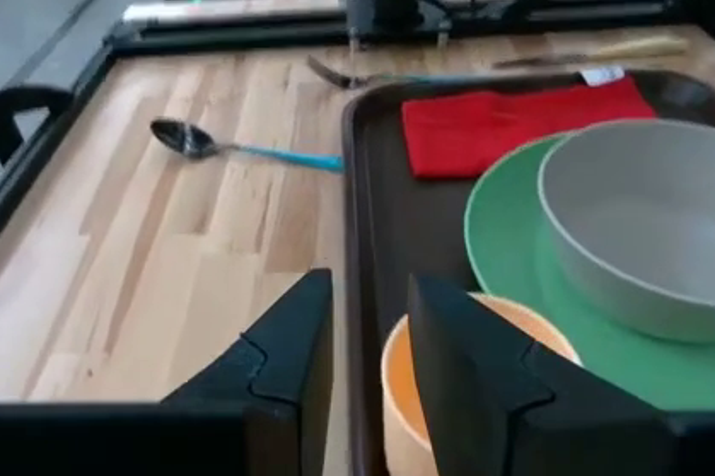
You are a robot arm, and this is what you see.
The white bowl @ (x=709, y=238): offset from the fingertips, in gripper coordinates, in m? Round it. Right by 0.26 m, down by 0.10 m and forward by 0.26 m
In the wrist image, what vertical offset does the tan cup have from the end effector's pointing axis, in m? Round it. Down by 0.13 m
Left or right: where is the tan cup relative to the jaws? Right
